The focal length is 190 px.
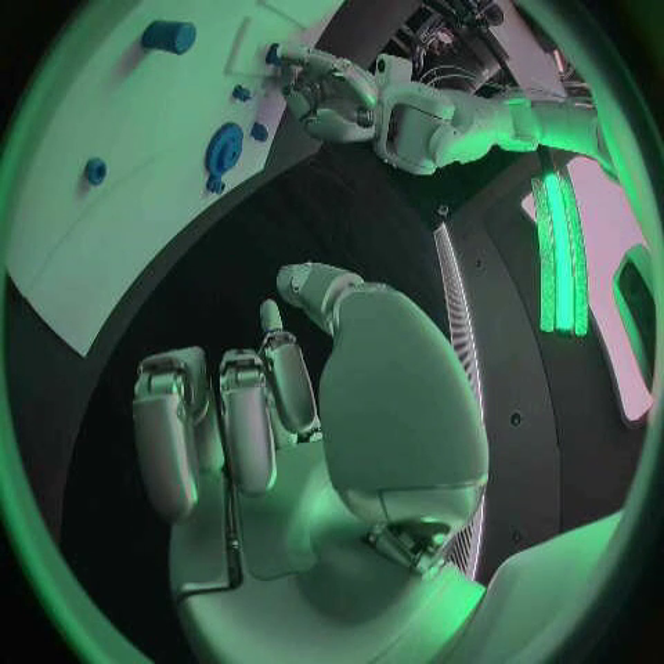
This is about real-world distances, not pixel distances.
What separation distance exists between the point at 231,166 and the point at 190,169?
6.1 cm

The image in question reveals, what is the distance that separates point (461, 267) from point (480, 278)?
31.9 cm

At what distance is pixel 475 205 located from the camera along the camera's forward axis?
1807mm

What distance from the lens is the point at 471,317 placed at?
4.659 ft

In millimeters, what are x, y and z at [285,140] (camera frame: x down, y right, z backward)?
(-356, -96, -339)

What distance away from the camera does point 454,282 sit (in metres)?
1.75

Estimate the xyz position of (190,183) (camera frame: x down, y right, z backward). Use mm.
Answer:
(-145, -166, -162)

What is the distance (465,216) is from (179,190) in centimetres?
291.2

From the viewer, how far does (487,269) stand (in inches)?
55.56

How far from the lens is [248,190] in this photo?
34.5 cm

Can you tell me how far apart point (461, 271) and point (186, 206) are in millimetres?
2292

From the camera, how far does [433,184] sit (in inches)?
83.15

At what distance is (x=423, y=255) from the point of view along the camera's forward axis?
182.1 cm

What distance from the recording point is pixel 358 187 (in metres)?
1.45

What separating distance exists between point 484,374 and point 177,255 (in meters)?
1.74

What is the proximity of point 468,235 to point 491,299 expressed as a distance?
909 mm

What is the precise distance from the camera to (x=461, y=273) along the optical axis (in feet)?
5.61

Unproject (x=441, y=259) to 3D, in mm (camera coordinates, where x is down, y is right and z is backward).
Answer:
(-750, 1465, -2058)
